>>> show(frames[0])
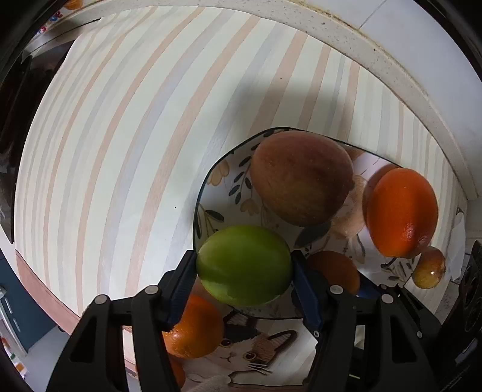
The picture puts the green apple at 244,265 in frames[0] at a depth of 10 cm.
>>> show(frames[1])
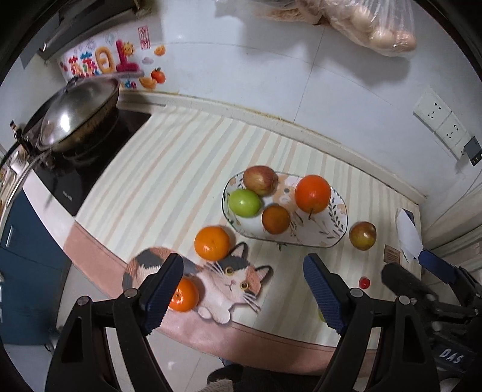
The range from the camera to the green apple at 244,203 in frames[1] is 33 cm.
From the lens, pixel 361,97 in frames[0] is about 16 cm away.
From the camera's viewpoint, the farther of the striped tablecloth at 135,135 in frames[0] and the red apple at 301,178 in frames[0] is the striped tablecloth.
